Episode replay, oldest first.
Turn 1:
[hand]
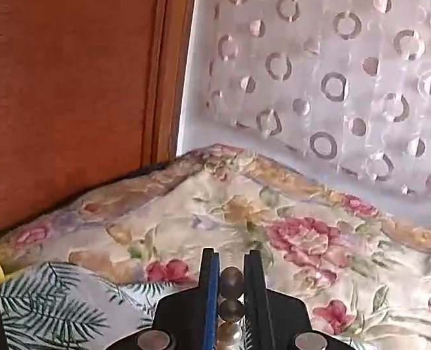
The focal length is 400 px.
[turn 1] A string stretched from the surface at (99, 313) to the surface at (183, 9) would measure 1.97 m.
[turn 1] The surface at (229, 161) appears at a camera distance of 1.46 m.
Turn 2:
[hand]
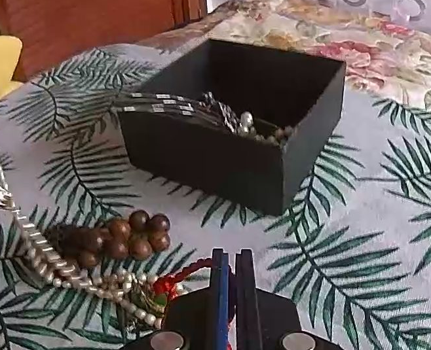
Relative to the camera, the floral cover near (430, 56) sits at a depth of 1.09 m.
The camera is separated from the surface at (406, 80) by 0.97 m.
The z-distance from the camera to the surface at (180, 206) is 0.27 m.
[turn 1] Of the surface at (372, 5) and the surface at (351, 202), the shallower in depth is the surface at (351, 202).
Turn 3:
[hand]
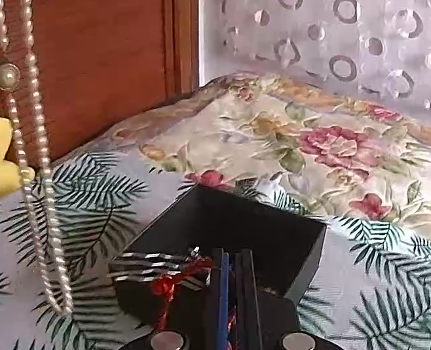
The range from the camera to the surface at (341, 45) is 1.98 m.
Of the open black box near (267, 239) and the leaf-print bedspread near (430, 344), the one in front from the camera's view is the leaf-print bedspread.
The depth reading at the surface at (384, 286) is 0.33 m.
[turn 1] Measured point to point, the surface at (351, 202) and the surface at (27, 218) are 1.06 m apart.
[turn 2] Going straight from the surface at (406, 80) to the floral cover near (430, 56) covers 0.22 m.
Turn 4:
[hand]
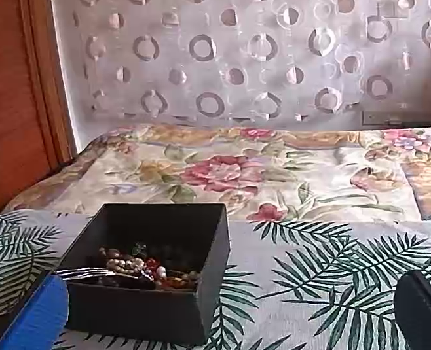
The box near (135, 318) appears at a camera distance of 0.29 m.
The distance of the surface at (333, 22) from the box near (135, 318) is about 1.97 m.
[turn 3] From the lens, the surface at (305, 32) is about 2.05 m away.
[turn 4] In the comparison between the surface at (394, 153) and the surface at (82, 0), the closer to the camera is the surface at (394, 153).
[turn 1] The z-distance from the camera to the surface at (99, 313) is 0.45 m.
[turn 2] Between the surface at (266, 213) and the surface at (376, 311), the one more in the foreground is the surface at (376, 311).
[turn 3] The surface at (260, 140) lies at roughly 1.17 m from the camera.
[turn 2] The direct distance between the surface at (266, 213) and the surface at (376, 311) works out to 0.10 m.
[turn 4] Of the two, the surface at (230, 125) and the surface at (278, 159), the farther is the surface at (230, 125).
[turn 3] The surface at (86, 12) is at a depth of 1.05 m.
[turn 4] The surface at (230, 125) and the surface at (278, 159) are 0.98 m apart.
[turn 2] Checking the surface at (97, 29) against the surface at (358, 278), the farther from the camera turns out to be the surface at (97, 29).
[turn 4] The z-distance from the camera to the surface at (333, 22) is 1.91 m.
